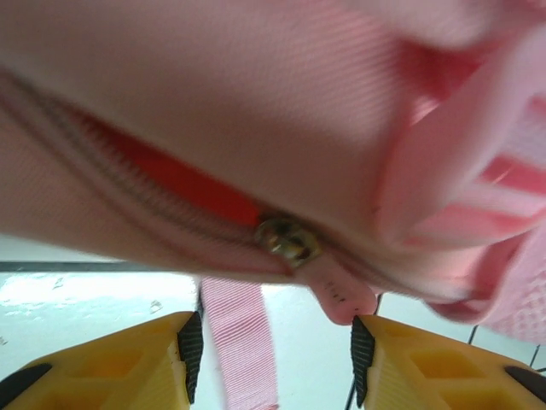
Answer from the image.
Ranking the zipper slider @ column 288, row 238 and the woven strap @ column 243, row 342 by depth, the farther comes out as the woven strap.
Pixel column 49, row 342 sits 121 millimetres from the camera.
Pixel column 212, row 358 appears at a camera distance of 152 millimetres.
